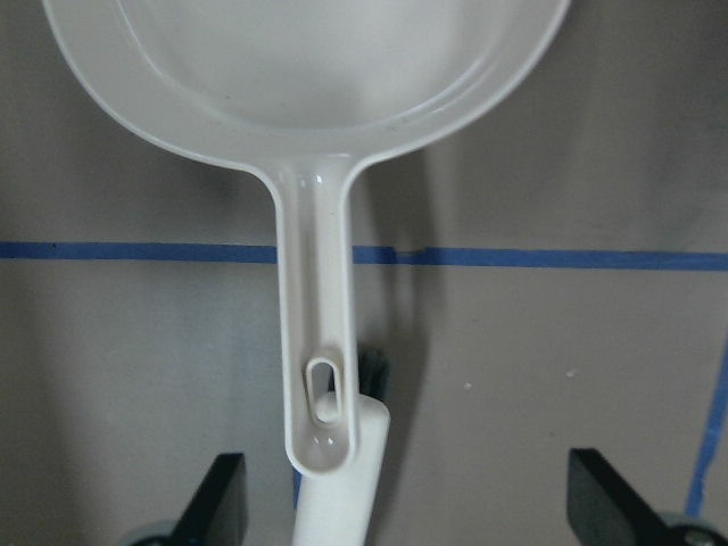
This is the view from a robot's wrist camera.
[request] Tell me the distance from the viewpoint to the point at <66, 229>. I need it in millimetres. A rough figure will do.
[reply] 294
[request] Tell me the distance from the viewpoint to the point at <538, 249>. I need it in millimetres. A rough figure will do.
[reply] 280
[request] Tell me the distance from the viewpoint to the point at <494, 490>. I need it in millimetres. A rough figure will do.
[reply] 324
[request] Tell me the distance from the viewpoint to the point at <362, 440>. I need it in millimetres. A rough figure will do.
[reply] 253
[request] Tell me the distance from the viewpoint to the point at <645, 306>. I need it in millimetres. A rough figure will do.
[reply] 285
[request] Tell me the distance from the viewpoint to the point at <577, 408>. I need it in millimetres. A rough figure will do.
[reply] 305
